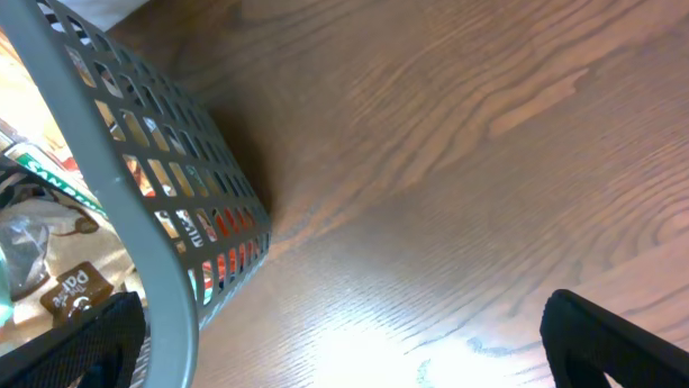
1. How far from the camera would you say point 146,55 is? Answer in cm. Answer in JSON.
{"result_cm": 44.6}
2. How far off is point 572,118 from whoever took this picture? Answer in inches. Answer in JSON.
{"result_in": 15.0}
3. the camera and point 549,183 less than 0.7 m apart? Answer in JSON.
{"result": true}
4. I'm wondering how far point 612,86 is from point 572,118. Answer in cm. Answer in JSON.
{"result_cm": 5.1}
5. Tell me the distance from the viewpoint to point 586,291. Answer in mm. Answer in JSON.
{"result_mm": 386}
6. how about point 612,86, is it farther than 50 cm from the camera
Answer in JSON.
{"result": false}
